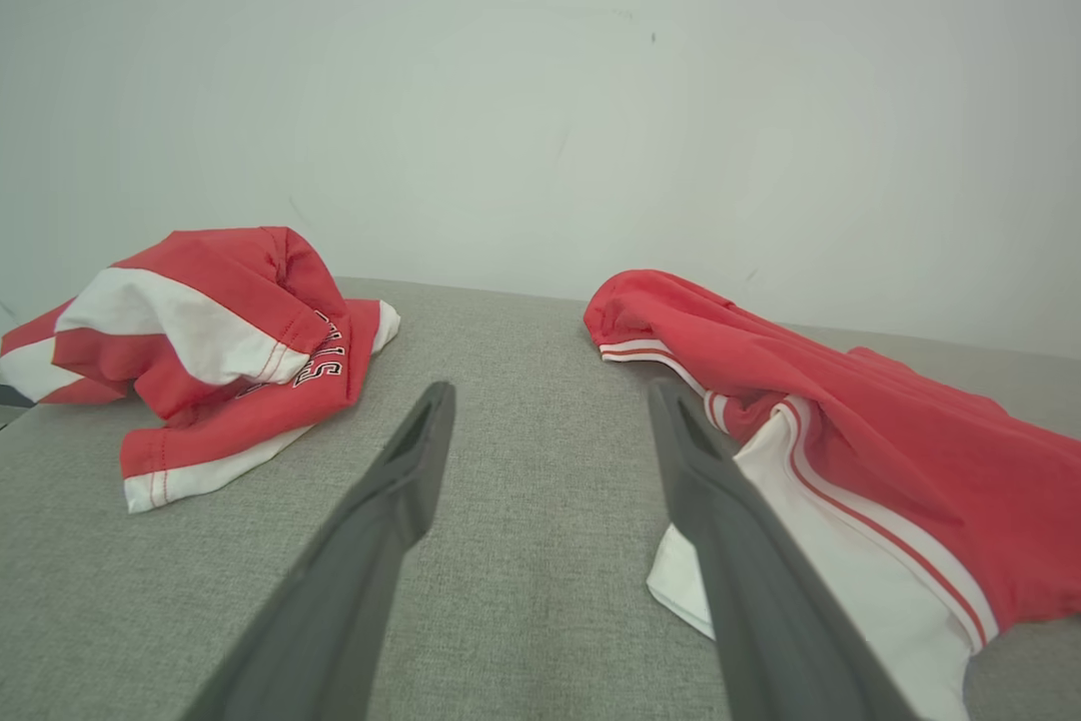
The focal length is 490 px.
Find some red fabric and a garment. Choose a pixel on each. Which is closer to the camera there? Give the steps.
Red fabric: pixel (1054, 514), depth ≈ 22.2 cm
Garment: pixel (213, 318), depth ≈ 24.8 cm
Compare the depths: 22.2 < 24.8
Answer: red fabric
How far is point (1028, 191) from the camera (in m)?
0.57
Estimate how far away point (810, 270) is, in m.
0.63
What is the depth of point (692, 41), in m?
0.51
